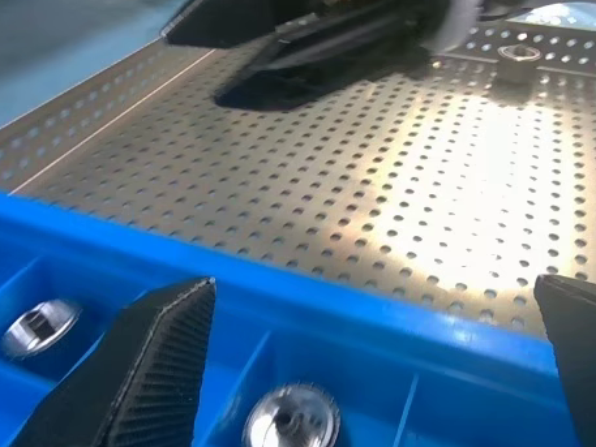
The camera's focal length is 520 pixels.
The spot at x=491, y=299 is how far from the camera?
26.7 centimetres
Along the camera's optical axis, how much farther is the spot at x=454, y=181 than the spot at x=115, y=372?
28.5 centimetres
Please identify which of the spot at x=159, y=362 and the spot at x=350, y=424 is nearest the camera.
The spot at x=159, y=362
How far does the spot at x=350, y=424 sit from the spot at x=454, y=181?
20.7 centimetres
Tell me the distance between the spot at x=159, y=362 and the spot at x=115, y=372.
0.7 centimetres
